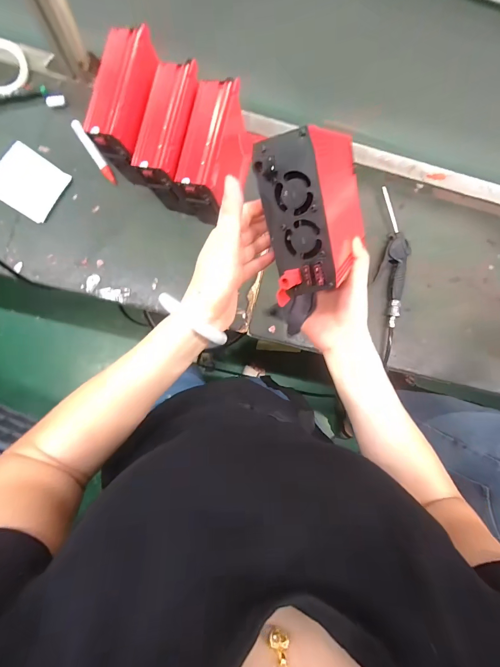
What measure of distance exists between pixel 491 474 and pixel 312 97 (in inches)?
45.45

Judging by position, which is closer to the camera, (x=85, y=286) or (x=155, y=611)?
(x=155, y=611)

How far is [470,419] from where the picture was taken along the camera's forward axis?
0.680 meters

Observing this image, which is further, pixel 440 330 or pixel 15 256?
pixel 440 330

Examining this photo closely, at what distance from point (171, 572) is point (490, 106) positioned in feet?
4.111

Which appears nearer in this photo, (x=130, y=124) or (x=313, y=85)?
(x=130, y=124)

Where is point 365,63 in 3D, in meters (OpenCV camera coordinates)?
(0.343, -0.802, 0.936)

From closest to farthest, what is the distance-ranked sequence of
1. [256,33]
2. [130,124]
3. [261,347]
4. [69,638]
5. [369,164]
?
1. [69,638]
2. [130,124]
3. [369,164]
4. [256,33]
5. [261,347]

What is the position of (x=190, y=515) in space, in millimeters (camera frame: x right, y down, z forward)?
(-35, 107, 186)

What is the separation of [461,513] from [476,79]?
3.587ft

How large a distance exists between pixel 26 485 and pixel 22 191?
0.556m

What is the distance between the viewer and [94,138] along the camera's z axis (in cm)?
47.7

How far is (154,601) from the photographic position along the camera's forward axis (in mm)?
141

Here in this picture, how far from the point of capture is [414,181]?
0.646 m

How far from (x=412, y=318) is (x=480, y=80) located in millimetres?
737

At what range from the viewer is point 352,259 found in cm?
36.0

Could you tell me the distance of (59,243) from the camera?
23.57 inches

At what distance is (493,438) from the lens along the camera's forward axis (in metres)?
0.597

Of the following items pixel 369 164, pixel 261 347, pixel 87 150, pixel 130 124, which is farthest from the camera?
pixel 261 347

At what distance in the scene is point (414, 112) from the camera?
0.968 metres

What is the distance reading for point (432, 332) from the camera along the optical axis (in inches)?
25.59

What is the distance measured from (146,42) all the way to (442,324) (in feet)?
2.351

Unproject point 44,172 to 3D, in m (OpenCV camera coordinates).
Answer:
(-0.375, -0.295, 0.577)
